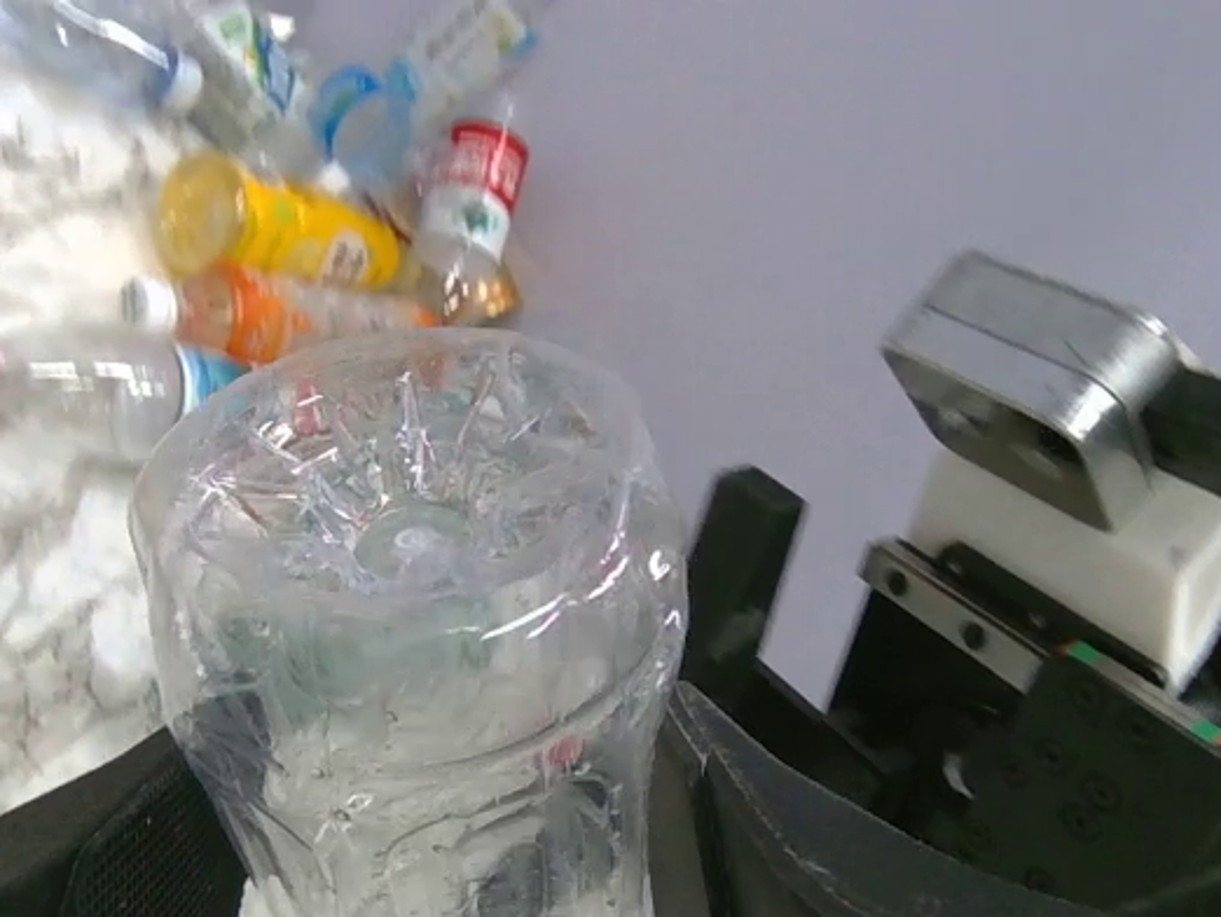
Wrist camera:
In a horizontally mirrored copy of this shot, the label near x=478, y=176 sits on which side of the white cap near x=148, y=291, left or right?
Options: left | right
left
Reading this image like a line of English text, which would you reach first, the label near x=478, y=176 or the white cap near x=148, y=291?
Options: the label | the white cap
the white cap
